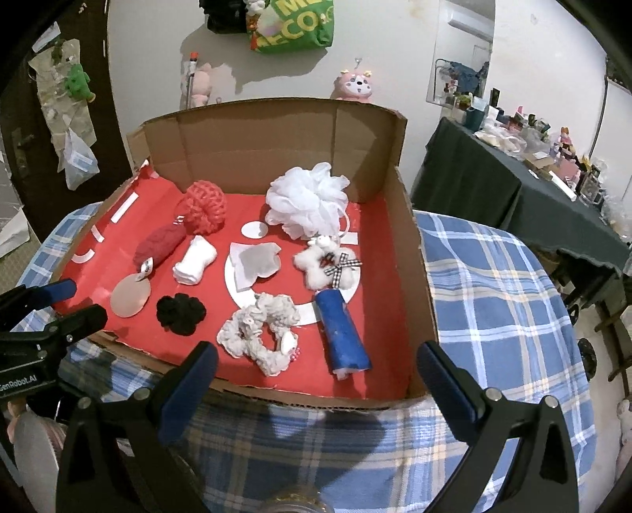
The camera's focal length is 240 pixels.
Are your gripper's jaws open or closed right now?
They are open.

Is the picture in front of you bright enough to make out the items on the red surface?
Yes, the scene is well lit and the items on the red surface are clearly visible.

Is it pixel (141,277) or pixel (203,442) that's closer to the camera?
pixel (203,442)

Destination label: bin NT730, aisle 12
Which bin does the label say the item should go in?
Bin NT730

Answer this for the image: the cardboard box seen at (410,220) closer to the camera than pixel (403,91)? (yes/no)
yes

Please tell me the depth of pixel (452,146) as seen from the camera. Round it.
31 inches

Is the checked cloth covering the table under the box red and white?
No, the checked cloth on the table is blue and white.

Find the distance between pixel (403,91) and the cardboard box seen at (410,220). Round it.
42 inches

